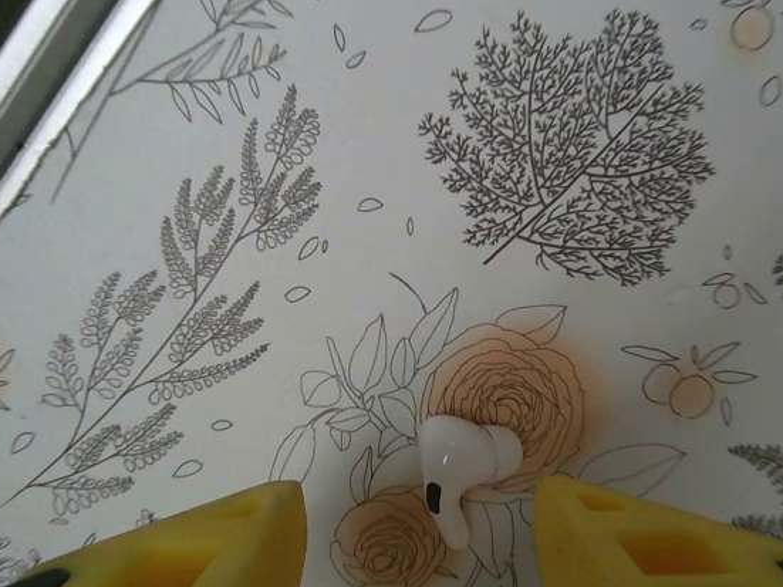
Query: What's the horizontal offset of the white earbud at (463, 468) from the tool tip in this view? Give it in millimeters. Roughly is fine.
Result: Right 9 millimetres
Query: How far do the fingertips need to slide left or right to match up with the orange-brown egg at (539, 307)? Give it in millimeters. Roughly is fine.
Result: Orange-brown egg not visible
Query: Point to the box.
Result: Not visible
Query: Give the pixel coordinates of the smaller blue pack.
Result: Can't see any smaller blue pack
